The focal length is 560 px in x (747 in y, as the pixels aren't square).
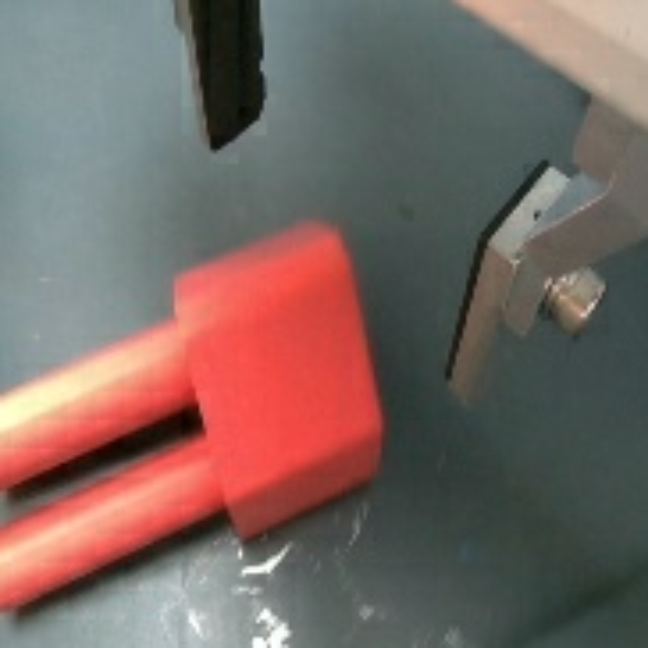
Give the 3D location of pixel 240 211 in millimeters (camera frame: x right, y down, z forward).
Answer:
(-30, -30, 201)

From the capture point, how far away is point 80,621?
0.468 ft

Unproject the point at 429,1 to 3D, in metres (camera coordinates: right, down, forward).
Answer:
(0.048, -0.111, 0.257)

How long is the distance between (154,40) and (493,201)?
14.9cm

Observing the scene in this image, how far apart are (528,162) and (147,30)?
0.539ft

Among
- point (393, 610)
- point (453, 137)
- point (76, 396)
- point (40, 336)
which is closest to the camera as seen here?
point (76, 396)

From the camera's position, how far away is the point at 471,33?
249mm

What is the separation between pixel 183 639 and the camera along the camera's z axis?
0.143 metres

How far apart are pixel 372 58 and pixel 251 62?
0.102 m

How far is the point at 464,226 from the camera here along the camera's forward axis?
20.5 centimetres

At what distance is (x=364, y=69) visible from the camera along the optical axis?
23.6 centimetres

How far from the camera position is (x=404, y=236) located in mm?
201

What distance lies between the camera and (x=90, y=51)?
230 millimetres

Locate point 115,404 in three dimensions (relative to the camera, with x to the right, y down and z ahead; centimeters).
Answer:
(-4.8, 1.4, 12.6)

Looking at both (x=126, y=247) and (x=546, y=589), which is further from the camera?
(x=126, y=247)

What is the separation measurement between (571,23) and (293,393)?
82 mm

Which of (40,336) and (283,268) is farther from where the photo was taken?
(40,336)

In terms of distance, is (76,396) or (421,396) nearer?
(76,396)

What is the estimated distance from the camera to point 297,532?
0.156 meters

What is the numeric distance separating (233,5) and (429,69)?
0.398 feet

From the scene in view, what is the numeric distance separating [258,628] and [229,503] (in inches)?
1.24

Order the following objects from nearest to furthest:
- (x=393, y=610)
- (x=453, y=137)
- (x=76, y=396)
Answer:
(x=76, y=396)
(x=393, y=610)
(x=453, y=137)

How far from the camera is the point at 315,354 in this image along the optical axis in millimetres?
130
